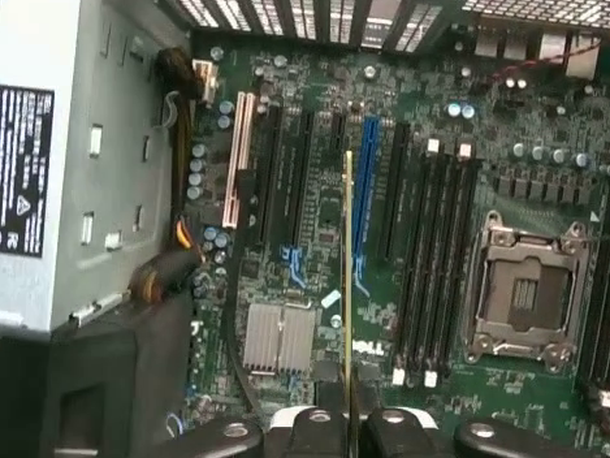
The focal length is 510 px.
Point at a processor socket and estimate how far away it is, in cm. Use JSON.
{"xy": [526, 276], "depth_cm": 33.7}
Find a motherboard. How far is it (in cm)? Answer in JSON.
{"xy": [518, 185], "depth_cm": 32.8}
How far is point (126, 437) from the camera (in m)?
0.23
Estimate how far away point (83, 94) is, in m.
0.20
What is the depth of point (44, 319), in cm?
20.1
